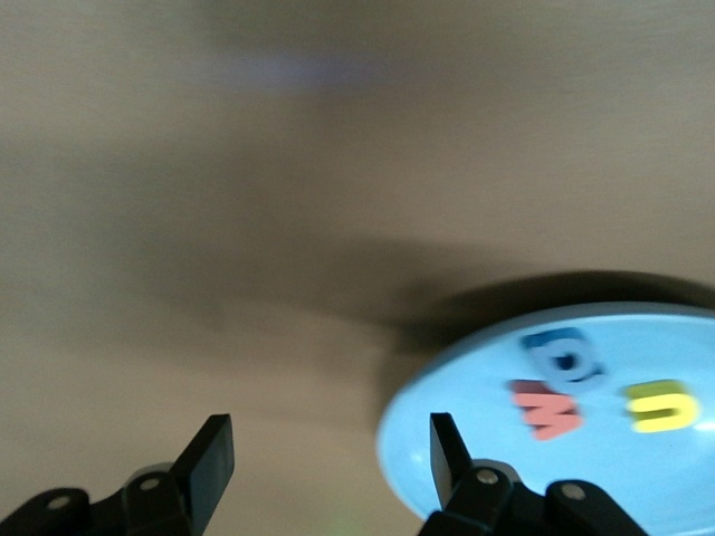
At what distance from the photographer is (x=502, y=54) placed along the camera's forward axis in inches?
4.92

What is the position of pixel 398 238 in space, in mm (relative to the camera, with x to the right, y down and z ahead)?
(15, -12, 168)

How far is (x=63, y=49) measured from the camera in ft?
0.48

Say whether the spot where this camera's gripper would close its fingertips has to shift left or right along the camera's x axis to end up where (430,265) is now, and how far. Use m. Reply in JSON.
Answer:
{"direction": "right", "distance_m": 0.039}

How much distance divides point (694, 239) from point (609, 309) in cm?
3.8

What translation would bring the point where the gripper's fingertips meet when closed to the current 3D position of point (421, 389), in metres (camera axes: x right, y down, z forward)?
(0.037, -0.010, 0.017)

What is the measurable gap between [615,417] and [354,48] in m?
0.19

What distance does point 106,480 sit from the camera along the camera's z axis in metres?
0.35

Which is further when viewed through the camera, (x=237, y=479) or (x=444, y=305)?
(x=237, y=479)

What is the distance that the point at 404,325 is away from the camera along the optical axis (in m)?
0.19

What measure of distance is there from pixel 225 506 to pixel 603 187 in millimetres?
348

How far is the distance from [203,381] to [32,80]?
0.16 m

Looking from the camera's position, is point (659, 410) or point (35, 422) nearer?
point (659, 410)

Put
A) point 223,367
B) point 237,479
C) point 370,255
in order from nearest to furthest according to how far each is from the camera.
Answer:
1. point 370,255
2. point 223,367
3. point 237,479

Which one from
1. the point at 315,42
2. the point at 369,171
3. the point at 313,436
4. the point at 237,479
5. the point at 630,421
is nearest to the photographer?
the point at 315,42

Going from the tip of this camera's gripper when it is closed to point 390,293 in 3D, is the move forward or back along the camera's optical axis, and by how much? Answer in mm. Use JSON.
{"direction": "forward", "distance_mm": 20}

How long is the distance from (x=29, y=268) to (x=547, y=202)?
24.3cm

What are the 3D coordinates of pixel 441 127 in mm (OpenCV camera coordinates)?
(27, -46, 141)

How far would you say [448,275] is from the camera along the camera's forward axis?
0.17 metres

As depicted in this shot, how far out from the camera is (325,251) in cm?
17.8

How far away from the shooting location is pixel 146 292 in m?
0.21

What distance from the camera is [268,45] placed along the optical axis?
13.5 centimetres

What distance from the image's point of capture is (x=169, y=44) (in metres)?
0.14

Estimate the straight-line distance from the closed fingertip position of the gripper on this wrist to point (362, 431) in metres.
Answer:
0.09

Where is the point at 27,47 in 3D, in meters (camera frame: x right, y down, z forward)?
(-0.116, -0.078, 0.150)

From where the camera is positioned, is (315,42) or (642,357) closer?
(315,42)
